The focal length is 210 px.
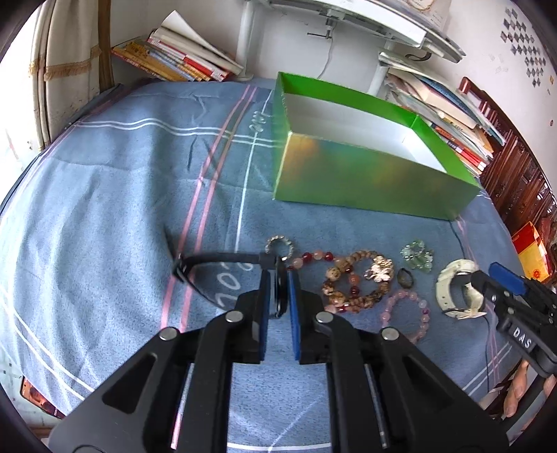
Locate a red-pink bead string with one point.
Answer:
(313,258)

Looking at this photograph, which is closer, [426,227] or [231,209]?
[231,209]

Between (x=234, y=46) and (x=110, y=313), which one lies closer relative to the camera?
(x=110, y=313)

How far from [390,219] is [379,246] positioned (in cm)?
4.7

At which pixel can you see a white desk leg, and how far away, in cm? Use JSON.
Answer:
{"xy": [245, 38], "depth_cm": 35.8}

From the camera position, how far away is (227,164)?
224 mm

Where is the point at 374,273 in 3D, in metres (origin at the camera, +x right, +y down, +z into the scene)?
(0.083, 0.045, 0.166)

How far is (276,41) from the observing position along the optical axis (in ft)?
1.35

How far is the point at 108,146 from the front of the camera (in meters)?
0.21

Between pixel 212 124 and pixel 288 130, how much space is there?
0.564 ft

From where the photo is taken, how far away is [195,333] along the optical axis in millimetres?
73

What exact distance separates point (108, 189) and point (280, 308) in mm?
210

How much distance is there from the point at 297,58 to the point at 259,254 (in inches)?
21.75

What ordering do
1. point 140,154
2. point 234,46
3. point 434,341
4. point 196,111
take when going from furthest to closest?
point 234,46 > point 196,111 > point 140,154 > point 434,341

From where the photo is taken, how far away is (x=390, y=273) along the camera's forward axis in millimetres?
164

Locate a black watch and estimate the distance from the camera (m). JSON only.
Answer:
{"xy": [279, 296], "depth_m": 0.126}

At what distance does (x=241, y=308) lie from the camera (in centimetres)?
8.7

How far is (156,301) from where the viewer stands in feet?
0.41

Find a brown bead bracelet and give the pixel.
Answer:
[359,279]

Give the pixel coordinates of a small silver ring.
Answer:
(279,244)

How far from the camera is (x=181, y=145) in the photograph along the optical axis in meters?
0.23

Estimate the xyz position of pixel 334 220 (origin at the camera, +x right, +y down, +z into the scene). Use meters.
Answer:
(0.055, -0.001, 0.202)
